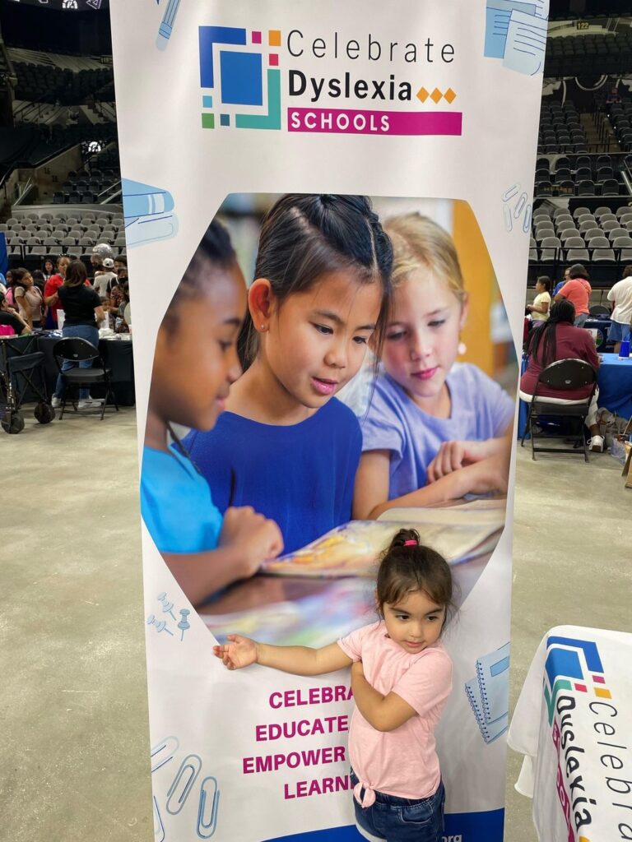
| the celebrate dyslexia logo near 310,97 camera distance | 1.65m |
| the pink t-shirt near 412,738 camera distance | 1.76m |
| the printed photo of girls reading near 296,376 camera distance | 1.76m |
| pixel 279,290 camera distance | 1.72m |
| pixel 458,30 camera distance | 1.66m |
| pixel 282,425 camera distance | 1.78m |
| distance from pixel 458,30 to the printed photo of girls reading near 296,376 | 0.74m |
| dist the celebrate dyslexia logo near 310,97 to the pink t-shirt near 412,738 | 1.30m |
